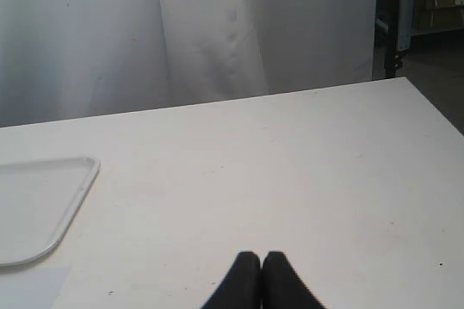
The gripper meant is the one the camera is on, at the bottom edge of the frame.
[request] Robot, how far forward along the gripper's axis is the paper @ (17, 300) from your fingertips? (in metres)
[reply] 0.209
[request] is the paper @ (17, 300) more right than the gripper fingers
[reply] No.
